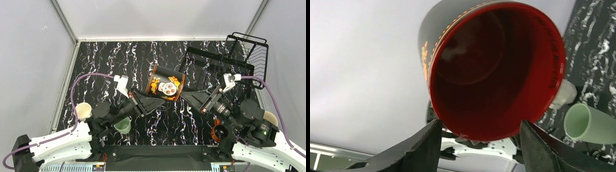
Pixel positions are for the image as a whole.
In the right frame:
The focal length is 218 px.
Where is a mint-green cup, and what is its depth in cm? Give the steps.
Pixel: (592, 125)
Edge pixels: (586, 142), (601, 111)
Size in the image = sqrt((601 - 586)**2 + (142 - 111)**2) = 34 px
Actual size ~ 7.2 cm
Depth = focal length * actual size / size in the image = 218 * 7.2 / 34 = 46.2 cm
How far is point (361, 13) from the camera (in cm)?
70.9
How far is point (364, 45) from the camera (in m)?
0.728
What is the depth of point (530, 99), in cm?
19.8
